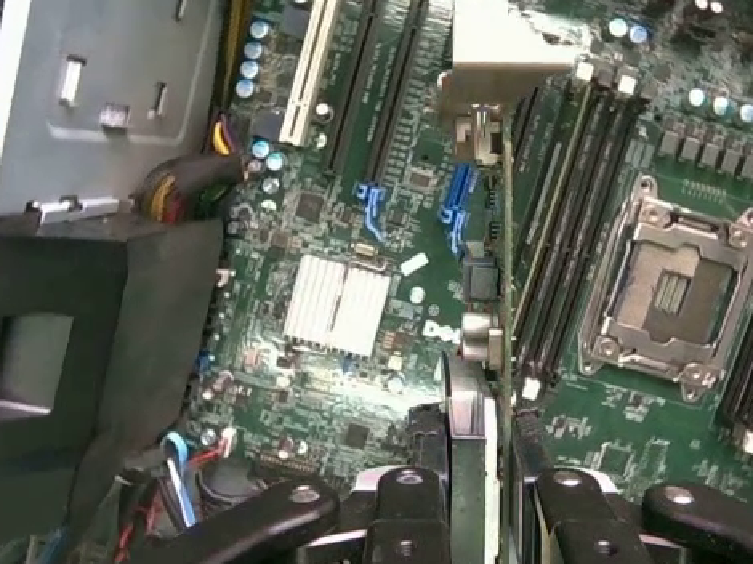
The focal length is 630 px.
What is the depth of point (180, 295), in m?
0.246
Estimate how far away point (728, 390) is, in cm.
31.8
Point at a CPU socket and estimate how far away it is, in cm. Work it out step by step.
Pixel: (672, 287)
Opposite edges: (645, 373), (694, 212)
Apparent size = √((694 - 645)² + (373 - 212)²) = 168 px
Physical size ≈ 8.3 cm
Distance = focal length × physical size / apparent size = 630 × 8.3 / 168 = 31.1 cm
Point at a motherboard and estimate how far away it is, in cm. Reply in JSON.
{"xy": [724, 111], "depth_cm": 29.9}
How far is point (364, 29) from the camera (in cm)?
28.6
